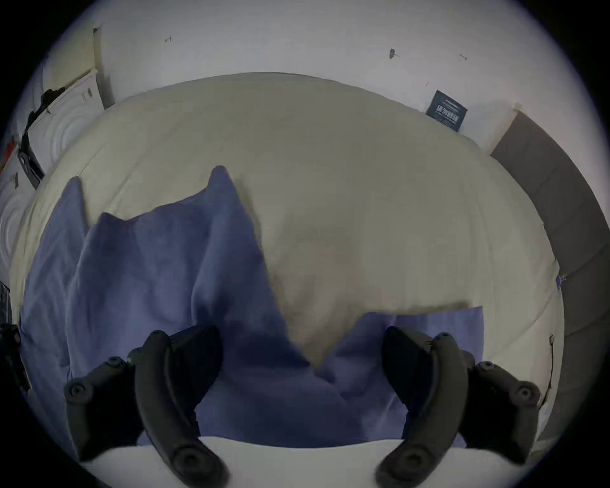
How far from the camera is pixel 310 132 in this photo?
181 mm

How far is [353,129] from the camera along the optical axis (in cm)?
20.2

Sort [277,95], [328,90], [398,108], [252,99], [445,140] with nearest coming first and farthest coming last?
[252,99] → [277,95] → [445,140] → [328,90] → [398,108]

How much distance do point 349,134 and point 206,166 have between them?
0.548ft

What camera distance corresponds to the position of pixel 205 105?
0.218 meters

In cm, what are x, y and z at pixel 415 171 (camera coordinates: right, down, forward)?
(12.9, -8.6, 17.5)

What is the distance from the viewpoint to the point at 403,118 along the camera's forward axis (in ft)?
0.995

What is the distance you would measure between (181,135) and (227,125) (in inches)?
2.41

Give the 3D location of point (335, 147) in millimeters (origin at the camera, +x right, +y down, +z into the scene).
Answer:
(32, -100, 169)

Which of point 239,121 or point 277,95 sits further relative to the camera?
point 277,95

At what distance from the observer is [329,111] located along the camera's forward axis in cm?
23.0

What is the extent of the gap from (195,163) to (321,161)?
118 mm

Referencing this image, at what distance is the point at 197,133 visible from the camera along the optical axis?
0.539ft

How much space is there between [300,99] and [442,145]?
29.6 cm

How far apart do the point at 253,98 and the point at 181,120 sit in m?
0.129

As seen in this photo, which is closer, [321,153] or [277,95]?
[321,153]

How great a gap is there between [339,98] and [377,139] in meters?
0.200

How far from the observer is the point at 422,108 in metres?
0.491

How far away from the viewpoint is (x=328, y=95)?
29.9cm

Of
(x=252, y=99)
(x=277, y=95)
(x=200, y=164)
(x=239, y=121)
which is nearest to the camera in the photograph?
(x=200, y=164)

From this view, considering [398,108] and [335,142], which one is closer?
[335,142]

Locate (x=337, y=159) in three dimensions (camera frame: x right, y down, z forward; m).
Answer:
(0.031, -0.081, 0.159)

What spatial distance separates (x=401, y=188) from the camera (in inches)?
6.11
